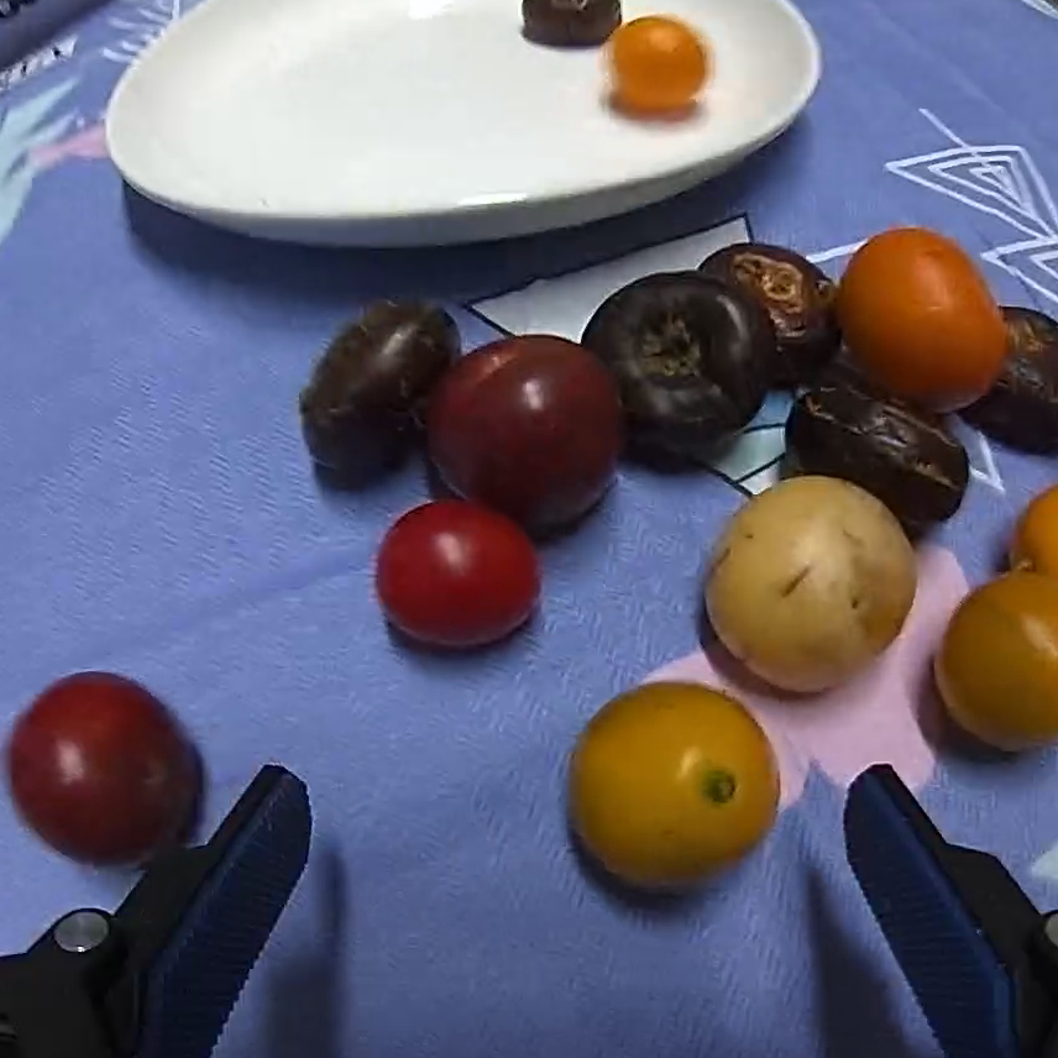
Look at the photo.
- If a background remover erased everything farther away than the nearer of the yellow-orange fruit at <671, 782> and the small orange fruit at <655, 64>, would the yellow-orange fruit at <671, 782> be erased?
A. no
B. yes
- A
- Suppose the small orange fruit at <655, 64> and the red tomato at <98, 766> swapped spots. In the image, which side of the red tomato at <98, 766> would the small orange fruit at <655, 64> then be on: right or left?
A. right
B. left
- B
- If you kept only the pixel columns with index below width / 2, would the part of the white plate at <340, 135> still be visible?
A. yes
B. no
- A
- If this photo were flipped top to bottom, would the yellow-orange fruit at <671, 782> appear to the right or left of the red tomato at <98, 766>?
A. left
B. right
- B
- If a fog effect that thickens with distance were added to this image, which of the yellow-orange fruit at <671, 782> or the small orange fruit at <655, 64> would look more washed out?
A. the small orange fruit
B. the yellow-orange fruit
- A
